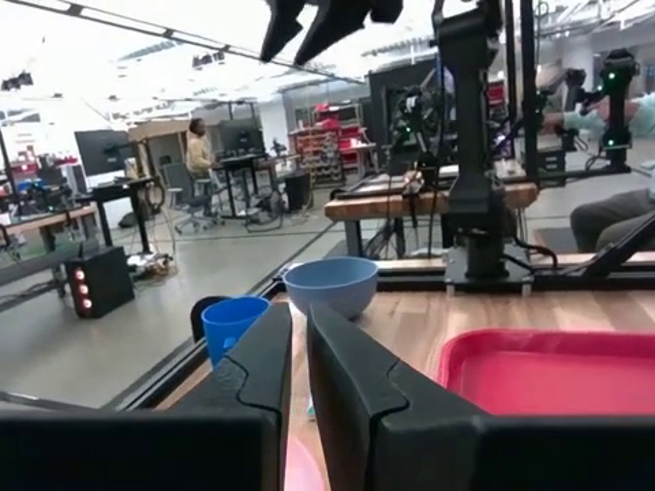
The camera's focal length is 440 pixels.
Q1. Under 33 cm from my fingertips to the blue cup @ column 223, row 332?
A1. no

